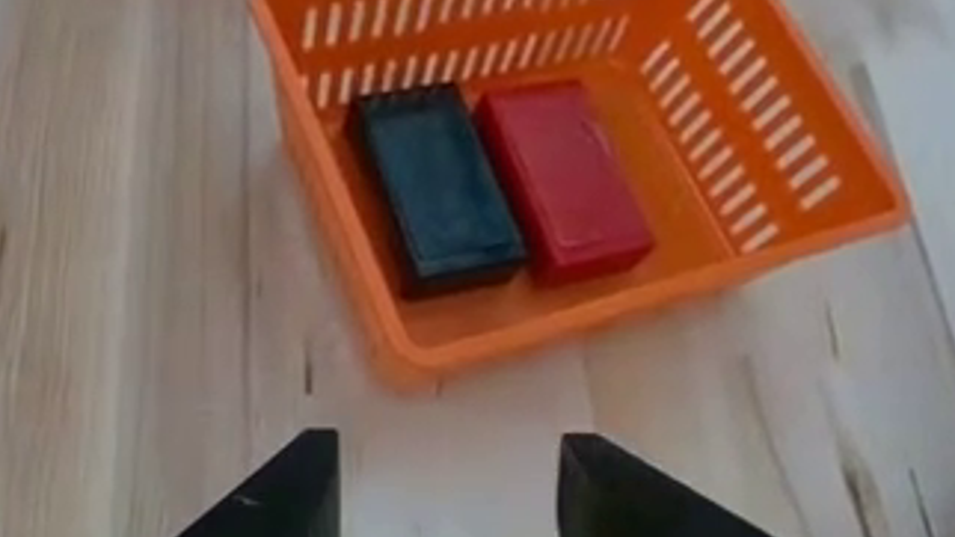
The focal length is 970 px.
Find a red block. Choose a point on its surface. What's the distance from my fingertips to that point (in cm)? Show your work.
Where the fingertips would meet: at (455, 472), depth ≈ 10.9 cm
Red block: at (553, 155), depth ≈ 28.9 cm
Ahead = object depth − fingertip depth = 28.9 − 10.9 = 18.0 cm
Right of the fingertips ≈ 4.7 cm
Down from the fingertips ≈ -6.4 cm
Total distance = √(ahead² + right² + down²) = √(18.0² + 4.7² + (-6.4)²) = 19.7 cm
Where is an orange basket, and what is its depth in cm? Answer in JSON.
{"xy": [633, 7], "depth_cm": 31.1}
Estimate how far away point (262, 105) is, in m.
0.30
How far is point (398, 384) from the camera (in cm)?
26.5
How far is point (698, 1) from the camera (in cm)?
30.1
